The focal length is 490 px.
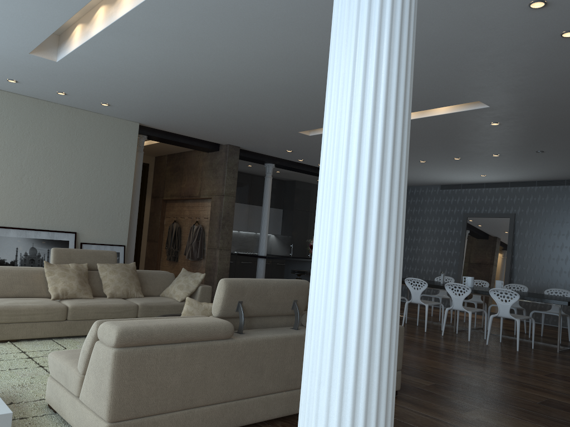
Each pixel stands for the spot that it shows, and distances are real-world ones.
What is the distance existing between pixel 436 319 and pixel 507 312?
263cm

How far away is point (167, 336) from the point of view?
8.92 feet

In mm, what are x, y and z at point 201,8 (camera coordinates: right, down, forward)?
(-659, -1618, 3883)

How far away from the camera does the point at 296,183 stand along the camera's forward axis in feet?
44.4

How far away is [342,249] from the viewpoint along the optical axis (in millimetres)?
885

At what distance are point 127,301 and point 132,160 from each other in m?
2.94

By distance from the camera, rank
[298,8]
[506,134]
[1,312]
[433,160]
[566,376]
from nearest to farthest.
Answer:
[298,8]
[1,312]
[566,376]
[506,134]
[433,160]

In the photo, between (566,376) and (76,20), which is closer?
(76,20)

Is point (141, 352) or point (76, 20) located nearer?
point (141, 352)

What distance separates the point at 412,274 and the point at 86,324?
9.03 m

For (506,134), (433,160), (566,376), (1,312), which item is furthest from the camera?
(433,160)

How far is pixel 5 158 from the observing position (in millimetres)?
6779

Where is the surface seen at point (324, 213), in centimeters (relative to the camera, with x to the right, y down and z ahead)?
(7, 0, 92)

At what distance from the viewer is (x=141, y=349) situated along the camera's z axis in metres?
2.63

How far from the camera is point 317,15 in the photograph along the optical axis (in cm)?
386

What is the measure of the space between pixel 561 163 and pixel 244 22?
22.5ft

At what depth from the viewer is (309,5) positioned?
3700 millimetres

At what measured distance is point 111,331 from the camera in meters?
2.59

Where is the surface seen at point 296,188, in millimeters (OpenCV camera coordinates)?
(328, -679, 13534)

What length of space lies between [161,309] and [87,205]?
8.37ft

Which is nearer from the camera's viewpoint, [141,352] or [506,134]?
[141,352]

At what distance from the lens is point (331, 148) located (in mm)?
926

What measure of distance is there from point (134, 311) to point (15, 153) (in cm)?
304
